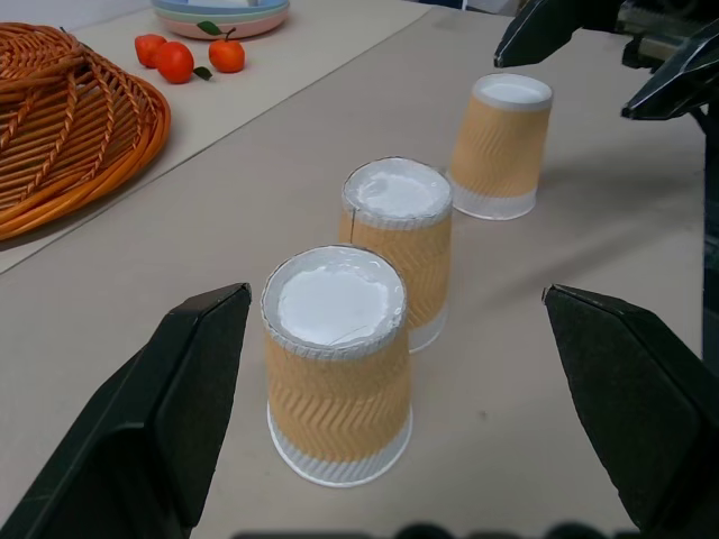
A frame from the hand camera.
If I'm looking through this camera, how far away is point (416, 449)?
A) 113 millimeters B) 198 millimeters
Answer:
B)
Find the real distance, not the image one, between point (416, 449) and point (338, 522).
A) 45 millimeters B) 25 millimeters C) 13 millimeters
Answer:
A)
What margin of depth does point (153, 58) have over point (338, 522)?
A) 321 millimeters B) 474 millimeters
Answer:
A)
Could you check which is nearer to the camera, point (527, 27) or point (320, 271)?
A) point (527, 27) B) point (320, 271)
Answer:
B)
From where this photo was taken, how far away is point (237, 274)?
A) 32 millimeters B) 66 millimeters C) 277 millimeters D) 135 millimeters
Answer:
C)
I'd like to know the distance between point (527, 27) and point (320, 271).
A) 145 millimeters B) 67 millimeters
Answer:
A)
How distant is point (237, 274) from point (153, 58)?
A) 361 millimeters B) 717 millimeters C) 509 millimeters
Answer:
A)
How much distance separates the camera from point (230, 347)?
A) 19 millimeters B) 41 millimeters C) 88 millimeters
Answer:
C)
